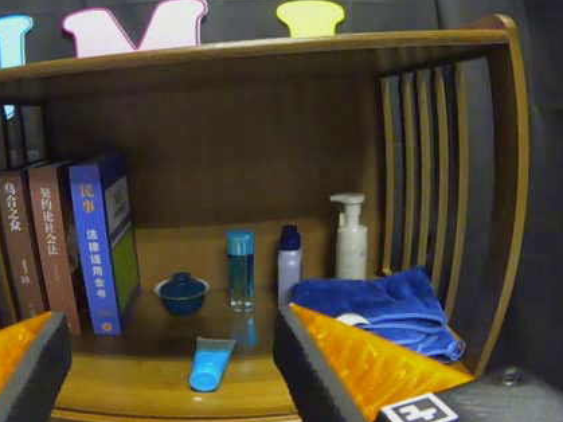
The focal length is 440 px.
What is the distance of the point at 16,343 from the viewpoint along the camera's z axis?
4.31 inches

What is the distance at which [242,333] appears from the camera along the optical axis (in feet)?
1.831

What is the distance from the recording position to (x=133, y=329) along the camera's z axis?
55.4cm

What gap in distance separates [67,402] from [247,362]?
20.7cm

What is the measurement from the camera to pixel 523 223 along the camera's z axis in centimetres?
36.6

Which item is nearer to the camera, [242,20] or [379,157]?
[379,157]

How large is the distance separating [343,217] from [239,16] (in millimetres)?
567

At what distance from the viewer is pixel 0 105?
1.514ft

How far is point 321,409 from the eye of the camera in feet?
0.331

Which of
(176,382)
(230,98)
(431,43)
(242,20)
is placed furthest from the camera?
(242,20)

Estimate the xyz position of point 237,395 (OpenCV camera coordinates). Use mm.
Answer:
(-33, 225, 428)

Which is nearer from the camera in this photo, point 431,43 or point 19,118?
point 431,43

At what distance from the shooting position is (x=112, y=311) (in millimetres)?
521

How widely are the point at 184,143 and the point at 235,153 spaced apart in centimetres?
8.0

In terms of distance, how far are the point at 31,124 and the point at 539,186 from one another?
1056 millimetres

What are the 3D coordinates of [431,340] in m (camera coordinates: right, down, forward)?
(0.173, 0.169, 0.453)

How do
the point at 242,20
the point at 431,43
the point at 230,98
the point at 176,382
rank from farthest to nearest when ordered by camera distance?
the point at 242,20 → the point at 230,98 → the point at 176,382 → the point at 431,43

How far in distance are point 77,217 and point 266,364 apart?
0.985 ft

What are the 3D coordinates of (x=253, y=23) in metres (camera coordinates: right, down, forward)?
(-0.046, -0.460, 0.871)

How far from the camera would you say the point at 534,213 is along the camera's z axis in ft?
3.073

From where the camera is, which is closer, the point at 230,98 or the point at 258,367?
the point at 258,367

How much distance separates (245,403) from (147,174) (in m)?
0.415

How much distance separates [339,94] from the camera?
2.198ft
